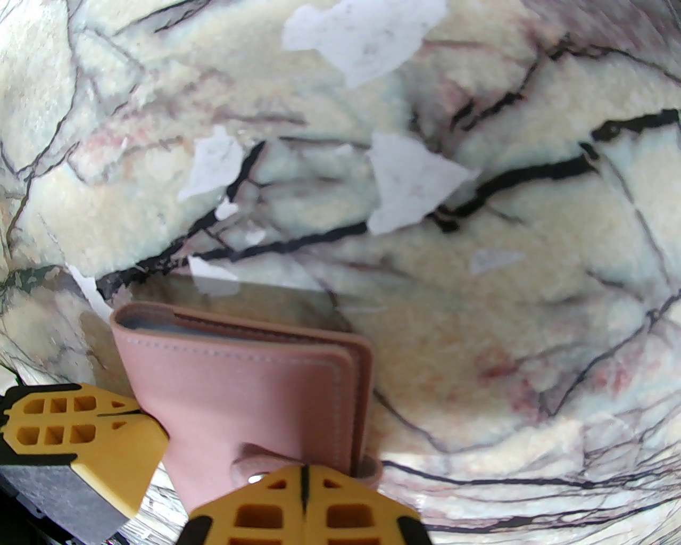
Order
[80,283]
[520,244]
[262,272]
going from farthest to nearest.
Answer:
[80,283] → [262,272] → [520,244]

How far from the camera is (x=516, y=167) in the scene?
62 millimetres

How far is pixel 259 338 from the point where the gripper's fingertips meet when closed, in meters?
0.036

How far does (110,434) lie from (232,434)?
0.148 feet

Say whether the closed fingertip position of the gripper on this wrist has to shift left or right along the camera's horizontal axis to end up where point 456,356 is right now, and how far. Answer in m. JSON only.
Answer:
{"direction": "right", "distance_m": 0.034}

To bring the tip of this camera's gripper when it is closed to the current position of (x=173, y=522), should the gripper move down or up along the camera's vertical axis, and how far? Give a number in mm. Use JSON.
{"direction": "down", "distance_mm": 114}

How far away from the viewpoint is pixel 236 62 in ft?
0.232

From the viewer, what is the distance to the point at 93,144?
0.091 metres

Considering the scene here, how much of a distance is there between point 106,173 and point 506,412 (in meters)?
0.136

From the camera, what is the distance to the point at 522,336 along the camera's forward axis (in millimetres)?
73

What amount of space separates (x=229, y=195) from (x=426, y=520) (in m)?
0.133

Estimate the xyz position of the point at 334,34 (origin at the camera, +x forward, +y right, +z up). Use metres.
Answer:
(0.062, 0.006, 0.051)

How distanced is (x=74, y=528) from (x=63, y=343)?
3.42 inches

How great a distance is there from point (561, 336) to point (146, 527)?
0.998 ft

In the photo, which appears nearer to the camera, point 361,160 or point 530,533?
point 361,160

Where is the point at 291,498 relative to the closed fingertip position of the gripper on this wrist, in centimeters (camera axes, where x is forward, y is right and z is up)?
(-2.3, -0.6, 0.0)

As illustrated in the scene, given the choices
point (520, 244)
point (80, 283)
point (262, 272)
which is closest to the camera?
point (520, 244)

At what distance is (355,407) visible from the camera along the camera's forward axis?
86 millimetres

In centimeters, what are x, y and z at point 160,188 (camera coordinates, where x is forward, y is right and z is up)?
(8.9, -3.9, 2.3)

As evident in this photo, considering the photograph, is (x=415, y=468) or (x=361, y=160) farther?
(x=415, y=468)

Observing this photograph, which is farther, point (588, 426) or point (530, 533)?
point (530, 533)

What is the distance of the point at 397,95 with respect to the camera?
0.210 feet

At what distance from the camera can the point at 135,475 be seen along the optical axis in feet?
0.324

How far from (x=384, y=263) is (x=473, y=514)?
0.347 ft

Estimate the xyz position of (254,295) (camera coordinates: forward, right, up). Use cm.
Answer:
(9.1, -1.4, -0.5)

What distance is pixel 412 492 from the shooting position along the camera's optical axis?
102 millimetres

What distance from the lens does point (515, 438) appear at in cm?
8.3
